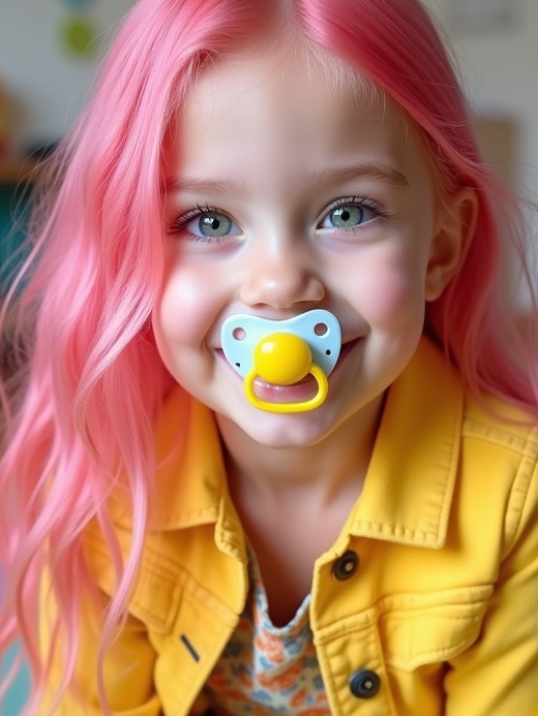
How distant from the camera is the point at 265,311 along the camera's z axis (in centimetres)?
57

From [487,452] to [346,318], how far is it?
14 cm

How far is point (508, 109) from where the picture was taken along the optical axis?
355cm

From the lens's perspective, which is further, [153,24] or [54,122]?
[54,122]

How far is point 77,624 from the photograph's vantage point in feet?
2.20

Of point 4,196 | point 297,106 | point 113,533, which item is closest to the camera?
point 297,106

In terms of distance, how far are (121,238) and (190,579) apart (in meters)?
0.21

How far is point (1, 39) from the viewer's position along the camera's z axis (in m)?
2.94

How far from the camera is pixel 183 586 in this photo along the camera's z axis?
0.68 metres

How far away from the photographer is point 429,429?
67cm

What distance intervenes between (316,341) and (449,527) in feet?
0.51

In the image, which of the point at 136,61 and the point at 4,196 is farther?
the point at 4,196

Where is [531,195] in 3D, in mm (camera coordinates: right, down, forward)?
(185, -114, 803)

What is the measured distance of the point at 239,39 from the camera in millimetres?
573

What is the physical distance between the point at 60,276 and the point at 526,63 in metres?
3.09

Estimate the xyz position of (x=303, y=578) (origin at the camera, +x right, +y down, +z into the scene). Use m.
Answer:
(0.02, 0.13, 0.68)

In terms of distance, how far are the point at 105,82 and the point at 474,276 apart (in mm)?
246

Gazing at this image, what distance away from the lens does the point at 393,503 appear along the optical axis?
638mm

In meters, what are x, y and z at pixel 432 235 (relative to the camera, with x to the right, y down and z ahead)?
(0.09, -0.07, 0.63)

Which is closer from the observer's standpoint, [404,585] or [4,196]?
[404,585]

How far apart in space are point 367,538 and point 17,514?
0.23 metres

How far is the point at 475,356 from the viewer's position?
703 millimetres

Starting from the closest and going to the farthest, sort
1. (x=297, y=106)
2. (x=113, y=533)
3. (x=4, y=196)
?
(x=297, y=106), (x=113, y=533), (x=4, y=196)
